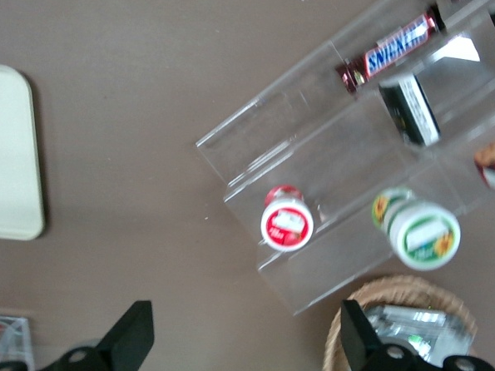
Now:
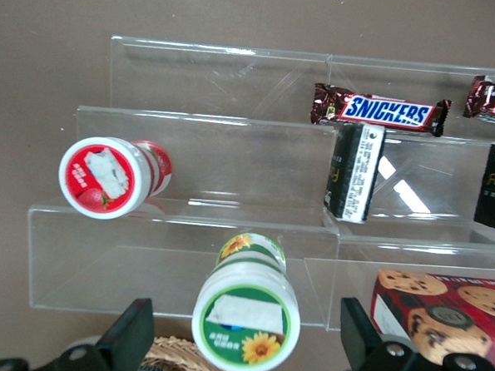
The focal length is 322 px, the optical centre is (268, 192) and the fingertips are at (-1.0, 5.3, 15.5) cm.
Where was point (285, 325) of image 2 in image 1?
[447, 224]
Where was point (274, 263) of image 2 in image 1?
[412, 200]
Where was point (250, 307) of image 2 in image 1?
[424, 230]
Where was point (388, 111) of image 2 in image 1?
[397, 46]
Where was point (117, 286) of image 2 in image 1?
[328, 274]
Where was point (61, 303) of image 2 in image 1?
[306, 302]
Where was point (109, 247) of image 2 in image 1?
[311, 257]
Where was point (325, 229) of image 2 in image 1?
[422, 159]
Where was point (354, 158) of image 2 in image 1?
[408, 106]
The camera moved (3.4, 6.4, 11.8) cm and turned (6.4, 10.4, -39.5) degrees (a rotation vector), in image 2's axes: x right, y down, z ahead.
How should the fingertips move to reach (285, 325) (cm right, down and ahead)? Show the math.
Same point in image 1: (447, 224)
Lens distortion: small
Corrected for the turn = (447, 224) rotated by (-6.4, -10.4, 39.5) degrees = (317, 340)
Shift in x = 317 - 285 = 32 px
Pixels from centre = 317 - 268 = 49 px
Depth = (focal length * move right - pixels from centre * move ahead) / shift = (322 * 3.4 - 49 * 11.8) / 32 = (1094.8 - 578.2) / 32 = 516.6 / 32 = 16.1 cm
Right of the camera = (x - centre x) * depth / focal length = (285 - 268) * 16.1 / 322 = 0.9 cm
Down from the camera = (y - centre y) * depth / focal length = (325 - 192) * 16.1 / 322 = 6.7 cm
Offset = (right, down, depth) - fingertips = (0.9, 6.7, 16.1) - (-1.0, 5.3, 15.5) = (1.9, 1.4, 0.6) cm
Is that point where the fingertips would close? maybe
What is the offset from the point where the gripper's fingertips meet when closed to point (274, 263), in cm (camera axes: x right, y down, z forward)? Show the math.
Same point in image 1: (412, 200)
Lens distortion: small
Corrected for the turn = (412, 200) rotated by (-6.4, -10.4, 39.5) degrees = (305, 301)
Shift in y = 301 - 263 = 38 px
Pixels from centre = 301 - 192 = 109 px
Depth = (focal length * move down - pixels from centre * move ahead) / shift = (322 * 6.4 - 109 * 11.8) / 38 = (2060.8 - 1286.2) / 38 = 774.6 / 38 = 20.4 cm
Right of the camera = (x - centre x) * depth / focal length = (274 - 268) * 20.4 / 322 = 0.4 cm
Down from the camera = (y - centre y) * depth / focal length = (263 - 192) * 20.4 / 322 = 4.5 cm
Offset = (right, down, depth) - fingertips = (0.4, 4.5, 20.4) - (-1.0, 5.3, 15.5) = (1.4, -0.8, 4.9) cm
Is that point where the fingertips would close? no
